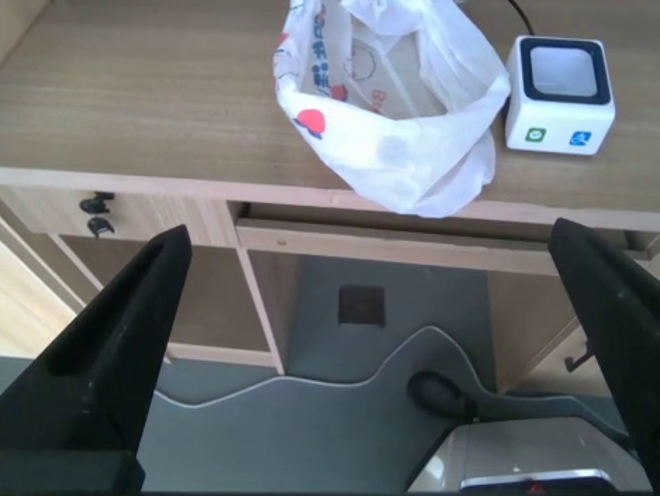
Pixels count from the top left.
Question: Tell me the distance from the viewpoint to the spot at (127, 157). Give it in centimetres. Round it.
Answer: 50

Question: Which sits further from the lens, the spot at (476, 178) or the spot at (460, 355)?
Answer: spot at (460, 355)

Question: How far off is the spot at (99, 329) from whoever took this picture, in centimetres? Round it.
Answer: 9

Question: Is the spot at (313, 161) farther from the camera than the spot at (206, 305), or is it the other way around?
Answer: spot at (206, 305)

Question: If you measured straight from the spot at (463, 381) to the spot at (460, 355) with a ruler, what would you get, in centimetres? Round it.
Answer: 6

